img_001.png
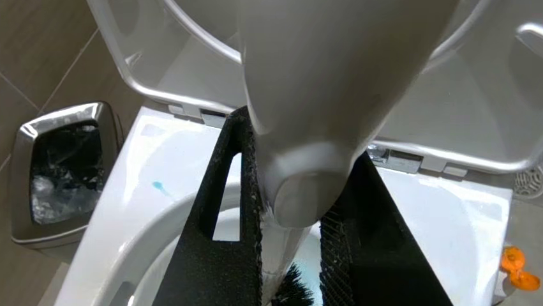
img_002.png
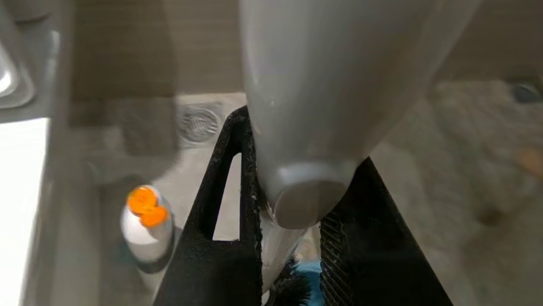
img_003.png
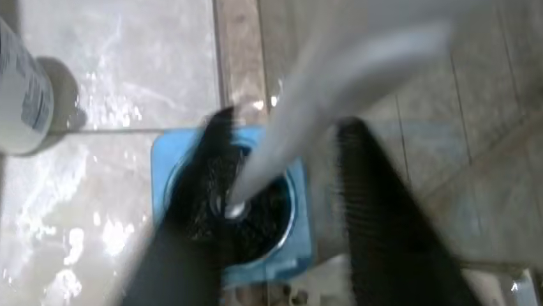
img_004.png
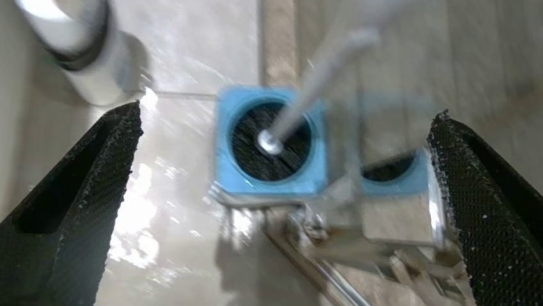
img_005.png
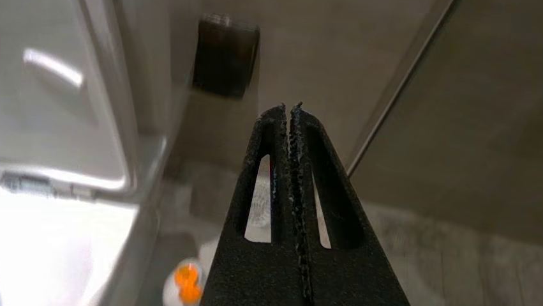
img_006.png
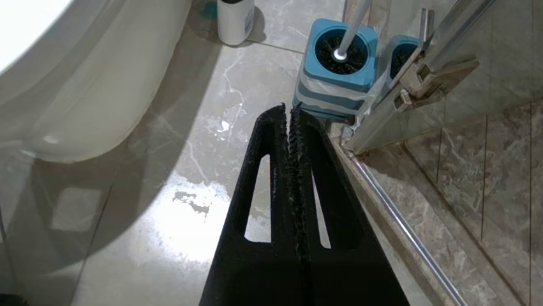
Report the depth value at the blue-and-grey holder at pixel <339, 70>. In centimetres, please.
The blue-and-grey holder at pixel <339, 70> is at a depth of 60.5 centimetres.
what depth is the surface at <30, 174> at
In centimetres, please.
The surface at <30, 174> lies at roughly 70.5 centimetres from the camera.
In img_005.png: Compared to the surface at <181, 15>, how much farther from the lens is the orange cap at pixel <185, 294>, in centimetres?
The depth of the orange cap at pixel <185, 294> minus the depth of the surface at <181, 15> comes out to 10.1 centimetres.
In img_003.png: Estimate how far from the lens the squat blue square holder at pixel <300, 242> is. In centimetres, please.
In camera coordinates, the squat blue square holder at pixel <300, 242> has a depth of 26.3 centimetres.
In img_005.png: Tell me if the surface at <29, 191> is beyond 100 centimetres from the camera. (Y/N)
N
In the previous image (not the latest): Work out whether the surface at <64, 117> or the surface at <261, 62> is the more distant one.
From the camera's viewpoint, the farther of the surface at <64, 117> and the surface at <261, 62> is the surface at <261, 62>.
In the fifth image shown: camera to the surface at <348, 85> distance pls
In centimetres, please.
Measured from the camera, the surface at <348, 85> is 68.3 centimetres away.
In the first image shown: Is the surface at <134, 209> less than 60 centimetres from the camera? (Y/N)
Y
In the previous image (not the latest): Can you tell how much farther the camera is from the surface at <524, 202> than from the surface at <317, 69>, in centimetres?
Relative to the camera, the surface at <524, 202> is deeper than the surface at <317, 69> by 18.7 centimetres.
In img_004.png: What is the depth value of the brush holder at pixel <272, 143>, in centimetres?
The brush holder at pixel <272, 143> is at a depth of 38.2 centimetres.
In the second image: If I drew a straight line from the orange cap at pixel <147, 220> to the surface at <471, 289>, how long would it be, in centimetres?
Taking depth into account, the orange cap at pixel <147, 220> and the surface at <471, 289> are 56.8 centimetres apart.
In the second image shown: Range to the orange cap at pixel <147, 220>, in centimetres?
From the lens, the orange cap at pixel <147, 220> is about 42.7 centimetres away.
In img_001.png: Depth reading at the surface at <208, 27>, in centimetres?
The camera is separated from the surface at <208, 27> by 33.7 centimetres.
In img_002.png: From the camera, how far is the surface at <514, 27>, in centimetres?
The surface at <514, 27> is at a depth of 83.8 centimetres.
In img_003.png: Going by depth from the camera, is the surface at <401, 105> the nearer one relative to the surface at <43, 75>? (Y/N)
N
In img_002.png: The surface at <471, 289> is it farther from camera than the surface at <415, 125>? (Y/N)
N
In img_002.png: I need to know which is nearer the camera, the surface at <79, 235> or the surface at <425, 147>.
For the surface at <79, 235> versus the surface at <425, 147>, closer to the camera is the surface at <79, 235>.
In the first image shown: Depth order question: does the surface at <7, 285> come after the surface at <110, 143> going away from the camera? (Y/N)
Y
